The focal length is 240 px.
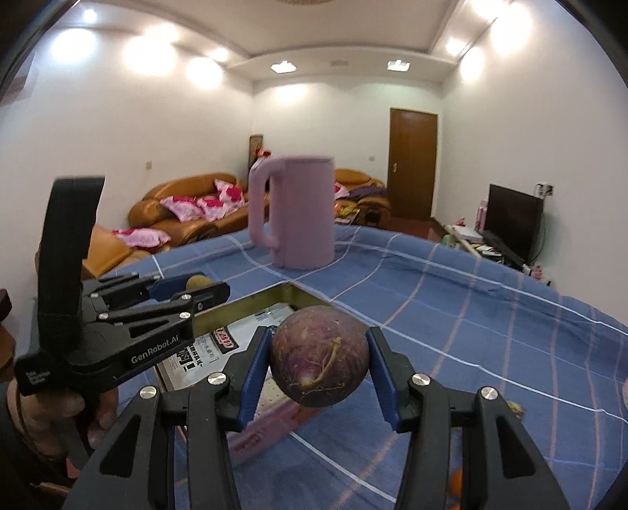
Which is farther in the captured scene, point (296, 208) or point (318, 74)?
point (318, 74)

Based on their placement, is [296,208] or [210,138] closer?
[296,208]

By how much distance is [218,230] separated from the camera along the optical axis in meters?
2.176

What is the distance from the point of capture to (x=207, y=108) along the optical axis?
2.729m

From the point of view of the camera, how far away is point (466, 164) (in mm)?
2480

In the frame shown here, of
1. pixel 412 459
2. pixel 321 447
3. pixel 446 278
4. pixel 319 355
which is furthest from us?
pixel 446 278

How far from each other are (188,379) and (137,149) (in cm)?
288.4

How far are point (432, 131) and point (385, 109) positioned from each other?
91.9 centimetres

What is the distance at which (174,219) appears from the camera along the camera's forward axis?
2038 millimetres

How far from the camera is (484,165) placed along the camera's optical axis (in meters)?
1.964

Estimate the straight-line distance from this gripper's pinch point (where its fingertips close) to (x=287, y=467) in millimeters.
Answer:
119

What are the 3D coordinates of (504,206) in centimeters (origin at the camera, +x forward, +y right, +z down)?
(138.5, 143.6, -48.7)

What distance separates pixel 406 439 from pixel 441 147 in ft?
14.917

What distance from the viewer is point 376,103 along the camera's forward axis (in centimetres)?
344.0

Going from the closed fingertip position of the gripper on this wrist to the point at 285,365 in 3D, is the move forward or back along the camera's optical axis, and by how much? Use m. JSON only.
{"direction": "back", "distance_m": 0.036}

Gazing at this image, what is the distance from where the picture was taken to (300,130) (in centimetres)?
390.3

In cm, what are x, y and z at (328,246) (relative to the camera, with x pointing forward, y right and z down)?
(47.7, 2.2, -4.6)

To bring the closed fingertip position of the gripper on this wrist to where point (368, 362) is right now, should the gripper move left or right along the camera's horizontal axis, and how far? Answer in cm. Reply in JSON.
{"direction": "right", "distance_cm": 2.2}

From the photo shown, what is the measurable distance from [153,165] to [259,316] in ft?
9.548

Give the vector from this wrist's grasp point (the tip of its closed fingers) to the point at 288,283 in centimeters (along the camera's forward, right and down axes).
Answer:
(18.9, -3.9, -1.9)

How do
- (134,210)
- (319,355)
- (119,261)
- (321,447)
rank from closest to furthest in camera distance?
(319,355)
(321,447)
(119,261)
(134,210)

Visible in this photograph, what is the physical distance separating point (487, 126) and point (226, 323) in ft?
9.489

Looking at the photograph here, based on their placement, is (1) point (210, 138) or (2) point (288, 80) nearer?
(1) point (210, 138)

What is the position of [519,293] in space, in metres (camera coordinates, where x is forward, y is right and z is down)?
(0.290, 0.331, 0.038)

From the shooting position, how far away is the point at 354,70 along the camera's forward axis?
3.145 metres

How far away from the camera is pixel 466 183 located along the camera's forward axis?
2.523 metres

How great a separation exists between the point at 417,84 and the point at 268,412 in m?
4.888
